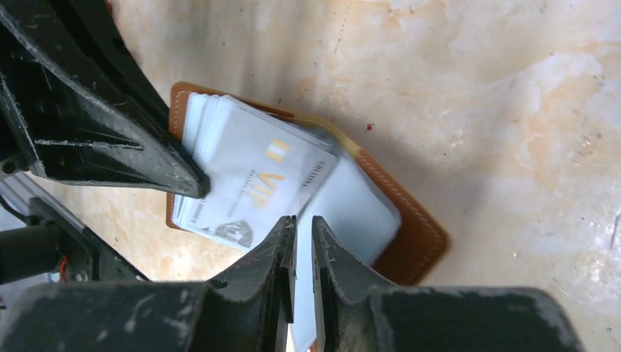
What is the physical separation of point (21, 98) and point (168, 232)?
6.63 inches

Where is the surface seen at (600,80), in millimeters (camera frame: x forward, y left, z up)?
(115, -106, 36)

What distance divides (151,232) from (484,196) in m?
0.282

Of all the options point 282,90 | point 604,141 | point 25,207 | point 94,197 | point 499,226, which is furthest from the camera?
point 25,207

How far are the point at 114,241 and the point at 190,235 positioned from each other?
14.1 centimetres

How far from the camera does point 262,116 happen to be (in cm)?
14.6

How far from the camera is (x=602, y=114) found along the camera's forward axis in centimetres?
11.6

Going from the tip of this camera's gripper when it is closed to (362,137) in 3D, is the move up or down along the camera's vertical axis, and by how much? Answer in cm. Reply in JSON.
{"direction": "up", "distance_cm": 4.2}

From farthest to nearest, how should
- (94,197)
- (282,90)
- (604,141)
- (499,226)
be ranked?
(94,197) > (282,90) > (499,226) > (604,141)

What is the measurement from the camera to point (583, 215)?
0.400ft

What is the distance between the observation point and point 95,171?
0.548 feet

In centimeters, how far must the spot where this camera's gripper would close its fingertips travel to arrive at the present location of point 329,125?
4.9

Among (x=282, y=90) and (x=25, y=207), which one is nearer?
(x=282, y=90)

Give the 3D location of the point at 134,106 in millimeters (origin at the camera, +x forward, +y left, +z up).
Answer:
(149, 84, 34)

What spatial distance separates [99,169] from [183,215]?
0.050 meters

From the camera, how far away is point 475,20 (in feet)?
0.442

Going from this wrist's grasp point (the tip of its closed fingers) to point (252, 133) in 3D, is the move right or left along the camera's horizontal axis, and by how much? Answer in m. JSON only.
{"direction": "left", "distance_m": 0.024}

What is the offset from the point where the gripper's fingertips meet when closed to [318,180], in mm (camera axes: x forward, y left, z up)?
(5, -8, 20)

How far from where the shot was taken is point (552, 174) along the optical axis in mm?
126

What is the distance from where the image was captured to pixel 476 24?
0.441 feet

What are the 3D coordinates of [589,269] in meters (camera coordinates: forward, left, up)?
(0.123, -0.109, -0.036)

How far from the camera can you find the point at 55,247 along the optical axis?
39.0 cm

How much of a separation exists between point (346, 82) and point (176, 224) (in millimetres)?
129

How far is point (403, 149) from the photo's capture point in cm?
15.8

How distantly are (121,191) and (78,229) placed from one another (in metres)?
0.123

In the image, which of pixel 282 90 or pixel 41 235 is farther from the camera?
pixel 41 235

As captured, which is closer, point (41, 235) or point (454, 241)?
point (454, 241)
